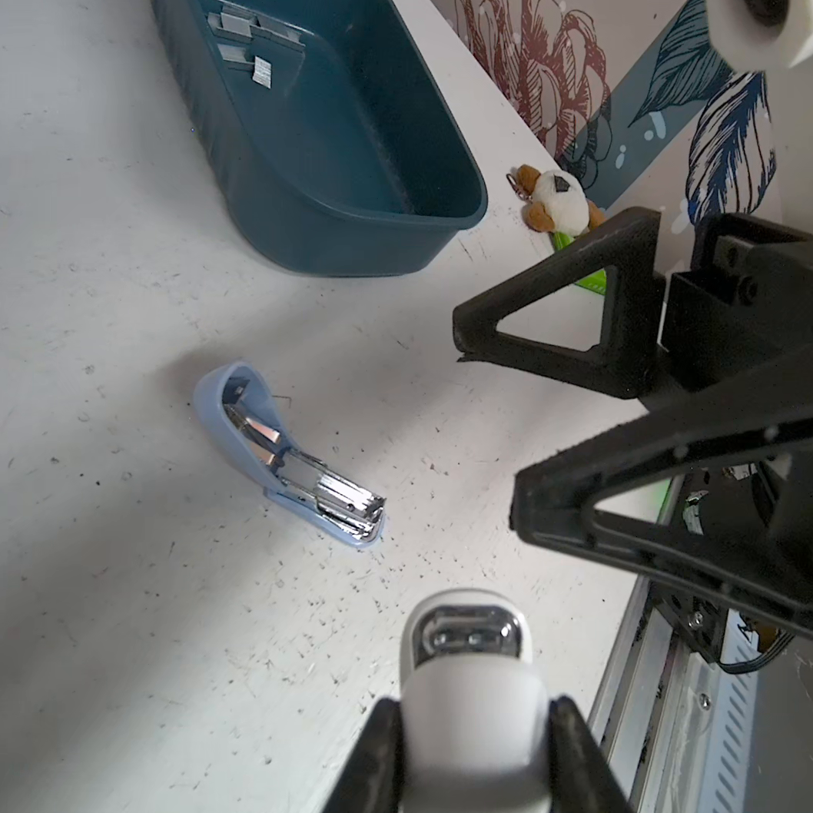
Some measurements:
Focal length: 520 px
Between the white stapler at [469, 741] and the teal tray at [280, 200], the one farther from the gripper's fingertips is the teal tray.
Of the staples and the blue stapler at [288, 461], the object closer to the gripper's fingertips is the blue stapler.
